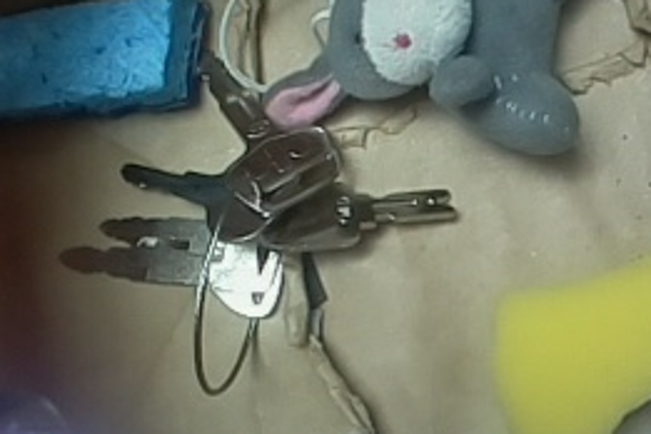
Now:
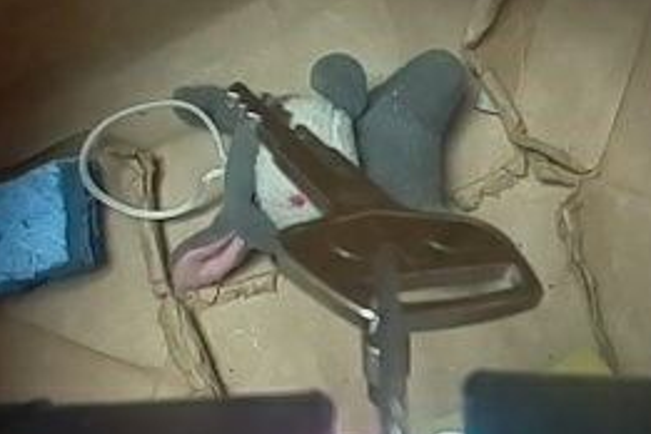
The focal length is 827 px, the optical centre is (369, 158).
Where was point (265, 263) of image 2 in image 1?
[358, 114]
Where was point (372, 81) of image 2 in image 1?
out of view
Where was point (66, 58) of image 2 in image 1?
out of view
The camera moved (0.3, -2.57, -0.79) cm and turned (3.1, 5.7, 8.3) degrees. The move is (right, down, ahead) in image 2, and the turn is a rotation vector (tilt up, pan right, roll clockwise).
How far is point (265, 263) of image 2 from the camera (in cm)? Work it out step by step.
Match in image 1: (358, 114)
Lens distortion: small
Without the rotation = (358, 114) rotated by (-3.1, -5.7, -8.3) degrees = (273, 167)
Disparity in y = 167 - 263 = -96 px
Pixels from centre = 167 - 158 = 9 px
Depth = (focal length * move down - pixels from centre * move ahead) / disparity = (827 * (-2.57) - 9 * (-0.79)) / (-96) = (-2125.39 - (-7.11)) / (-96) = -2118.28 / (-96) = 22.1 cm
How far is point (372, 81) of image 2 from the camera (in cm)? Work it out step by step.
Match in image 1: out of view, so can't triangulate
Depth ~ 22.9 cm
